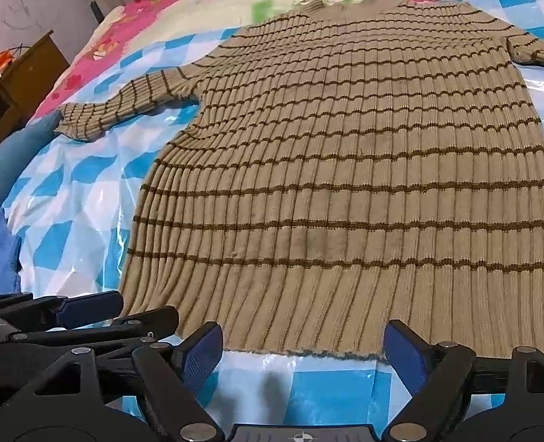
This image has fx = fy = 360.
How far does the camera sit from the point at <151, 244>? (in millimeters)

Approx. 288 millimeters

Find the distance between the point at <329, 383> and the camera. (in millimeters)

Approx. 167 millimeters

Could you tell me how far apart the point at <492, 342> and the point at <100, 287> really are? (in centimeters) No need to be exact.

Approx. 30 centimeters

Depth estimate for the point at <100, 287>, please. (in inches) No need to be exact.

Approx. 11 inches

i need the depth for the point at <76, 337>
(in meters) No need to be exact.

Approx. 0.13 meters

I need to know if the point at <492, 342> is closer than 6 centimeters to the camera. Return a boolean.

False

